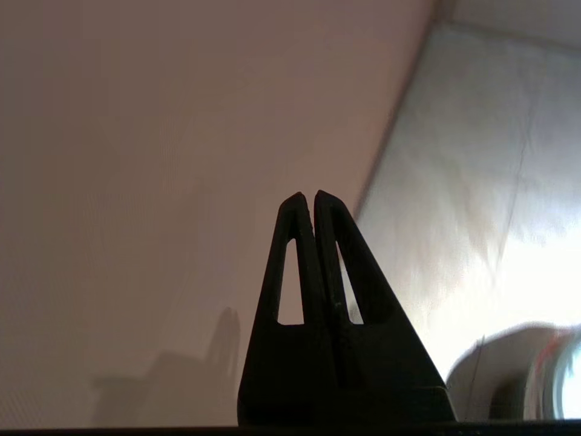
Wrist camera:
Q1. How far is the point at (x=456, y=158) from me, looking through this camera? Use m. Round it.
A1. 0.96

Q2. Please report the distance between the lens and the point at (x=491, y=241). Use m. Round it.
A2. 0.85

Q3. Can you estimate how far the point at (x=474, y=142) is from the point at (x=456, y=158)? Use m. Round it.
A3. 0.07

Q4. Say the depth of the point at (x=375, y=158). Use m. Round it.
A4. 0.89

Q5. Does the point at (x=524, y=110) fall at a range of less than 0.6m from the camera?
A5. No.

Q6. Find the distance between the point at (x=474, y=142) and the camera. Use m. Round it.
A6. 0.98

